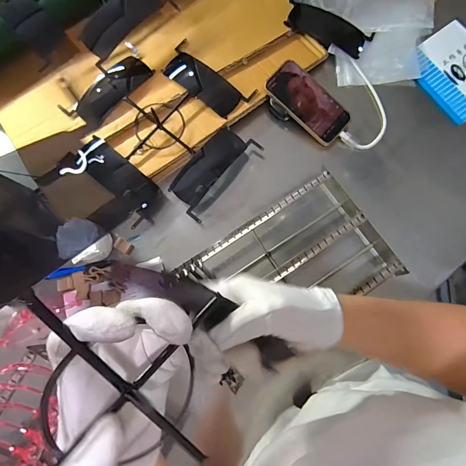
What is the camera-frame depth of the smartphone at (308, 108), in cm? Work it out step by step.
Opposite edges: (274, 72), (340, 134)
Real span across the line of sight ≈ 16.0 cm
Span in pixels = sqrt((340 - 274)^2 + (134 - 72)^2) = 91 px
Focal length ≈ 310 px
Distance from the camera = focal length * real span / span in pixels = 310 * 16.0 / 91 = 54.5 cm
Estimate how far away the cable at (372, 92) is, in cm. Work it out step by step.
Opposite edges: (355, 59), (345, 145)
Real span across the line of sight ≈ 16.0 cm
Span in pixels = sqrt((355 - 345)^2 + (145 - 59)^2) = 87 px
Distance from the camera = focal length * real span / span in pixels = 310 * 16.0 / 87 = 57.0 cm
